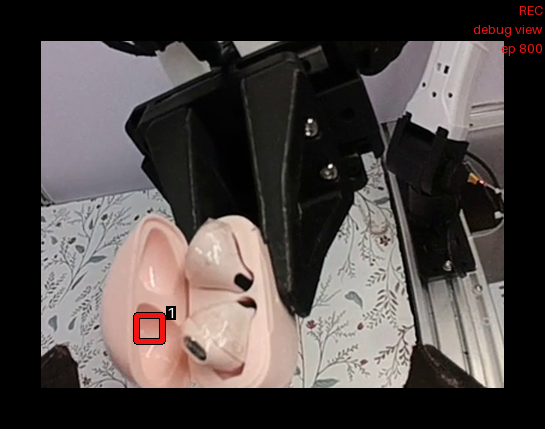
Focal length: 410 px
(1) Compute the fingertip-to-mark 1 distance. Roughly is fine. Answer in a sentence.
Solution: Mark 1 is 3 centimetres away.
